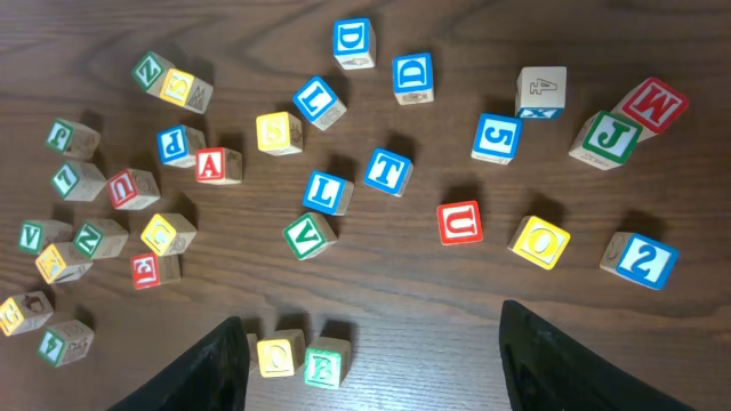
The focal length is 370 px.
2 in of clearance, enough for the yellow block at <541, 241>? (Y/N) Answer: Y
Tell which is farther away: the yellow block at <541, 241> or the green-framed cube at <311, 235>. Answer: the green-framed cube
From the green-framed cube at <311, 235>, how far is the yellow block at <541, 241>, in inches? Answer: ~7 in
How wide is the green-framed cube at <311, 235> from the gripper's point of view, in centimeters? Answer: ~4 cm
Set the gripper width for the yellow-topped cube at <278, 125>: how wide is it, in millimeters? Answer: ~38 mm
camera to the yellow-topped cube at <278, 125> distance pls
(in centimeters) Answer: ~32 cm
